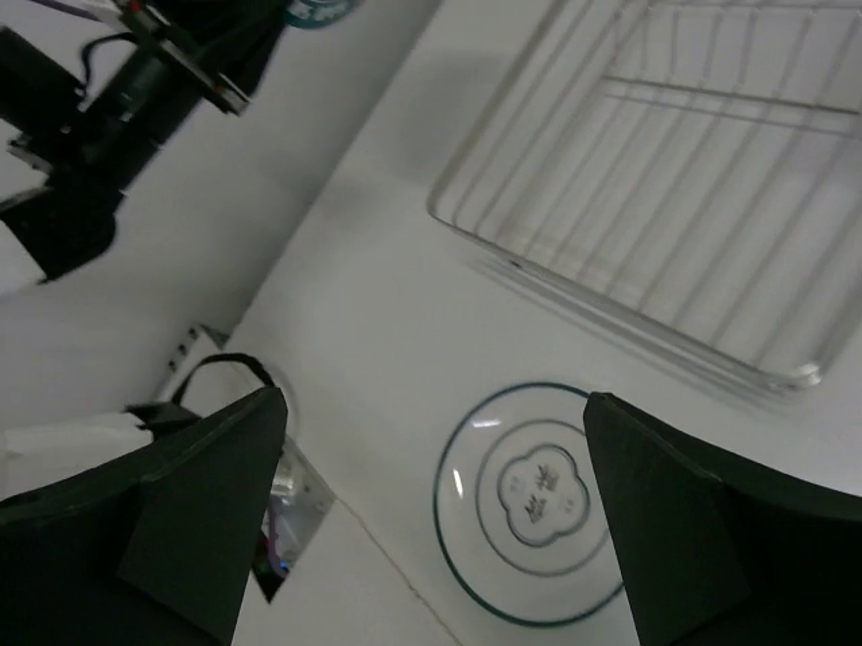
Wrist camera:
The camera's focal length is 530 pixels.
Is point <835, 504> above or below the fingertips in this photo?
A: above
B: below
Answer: B
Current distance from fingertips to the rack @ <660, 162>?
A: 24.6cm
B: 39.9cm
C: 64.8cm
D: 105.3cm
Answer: B
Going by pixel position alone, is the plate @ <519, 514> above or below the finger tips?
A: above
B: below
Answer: B
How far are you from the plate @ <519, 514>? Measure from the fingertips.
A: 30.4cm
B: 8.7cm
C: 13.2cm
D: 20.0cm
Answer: A
